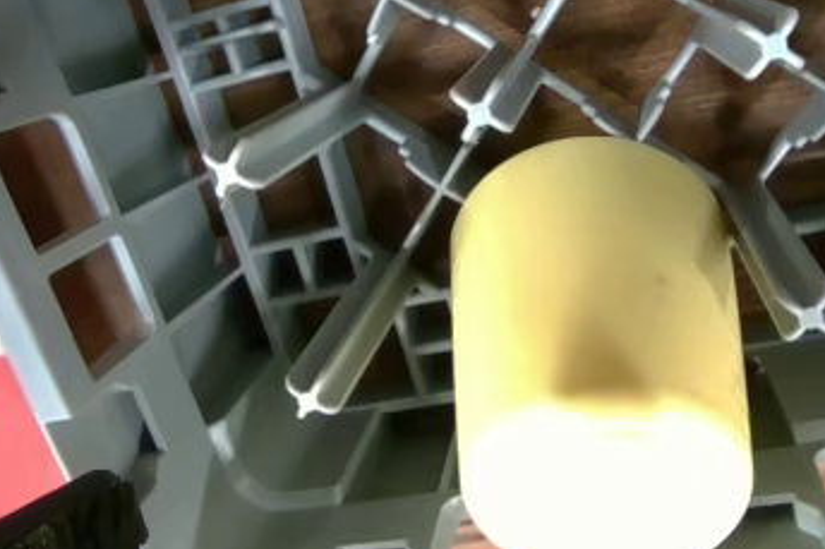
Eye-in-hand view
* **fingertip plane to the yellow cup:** 4.5 cm
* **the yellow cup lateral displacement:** Right: 2.0 cm
